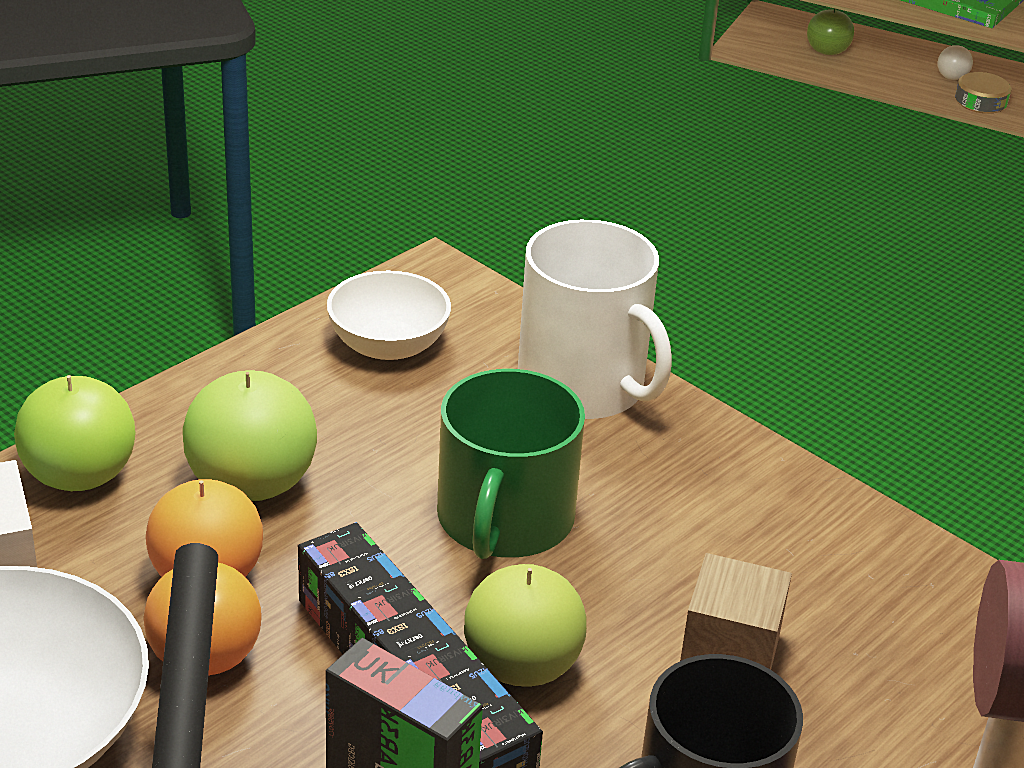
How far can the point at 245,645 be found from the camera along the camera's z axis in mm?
982

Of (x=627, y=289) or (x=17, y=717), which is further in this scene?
(x=627, y=289)

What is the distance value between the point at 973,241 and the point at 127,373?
1212mm

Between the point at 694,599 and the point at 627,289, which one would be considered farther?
the point at 627,289

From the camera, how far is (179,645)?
0.86 metres

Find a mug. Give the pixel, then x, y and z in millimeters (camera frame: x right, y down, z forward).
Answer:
(593, 321), at (52, -40, 1159)

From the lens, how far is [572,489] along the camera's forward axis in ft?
3.58

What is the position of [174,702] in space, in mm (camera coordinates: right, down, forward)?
(-157, 148, 840)

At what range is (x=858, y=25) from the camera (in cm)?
315.1

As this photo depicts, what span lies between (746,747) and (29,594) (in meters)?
0.40

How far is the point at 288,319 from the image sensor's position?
1.28 meters

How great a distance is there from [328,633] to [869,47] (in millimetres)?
2290

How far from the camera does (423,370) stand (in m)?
1.24

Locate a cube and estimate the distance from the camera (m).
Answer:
(736,610), 0.995 m

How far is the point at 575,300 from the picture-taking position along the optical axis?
45.34 inches

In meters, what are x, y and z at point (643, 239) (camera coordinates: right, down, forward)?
(0.087, -0.096, 1.199)

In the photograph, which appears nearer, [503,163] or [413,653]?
[413,653]

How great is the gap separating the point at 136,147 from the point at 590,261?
1.60 metres

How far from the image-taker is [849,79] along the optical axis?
298.2 centimetres
